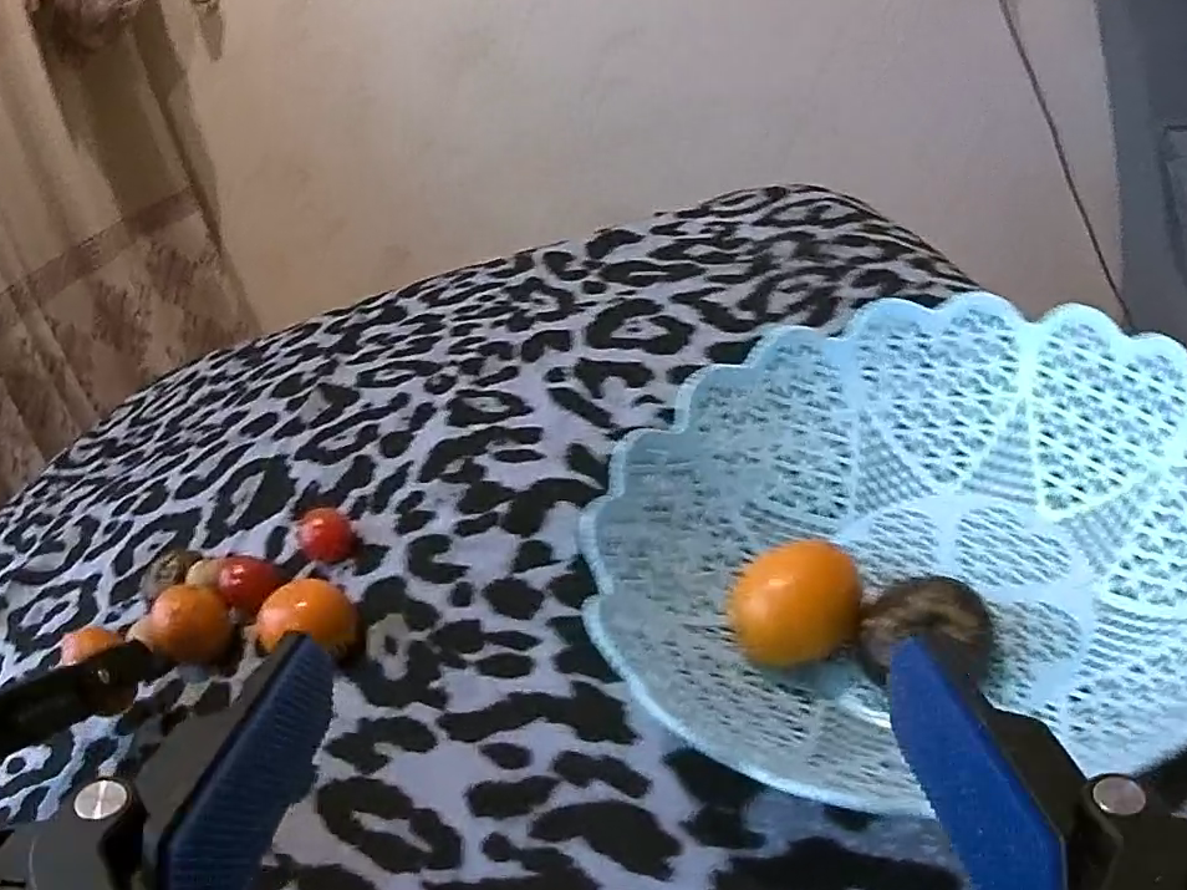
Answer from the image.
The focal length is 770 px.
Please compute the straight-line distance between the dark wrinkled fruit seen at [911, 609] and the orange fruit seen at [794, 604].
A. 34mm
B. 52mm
A. 34mm
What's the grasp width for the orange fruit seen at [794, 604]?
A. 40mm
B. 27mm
A. 40mm
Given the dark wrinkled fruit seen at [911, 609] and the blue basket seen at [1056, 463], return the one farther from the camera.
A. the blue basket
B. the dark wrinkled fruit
A. the blue basket
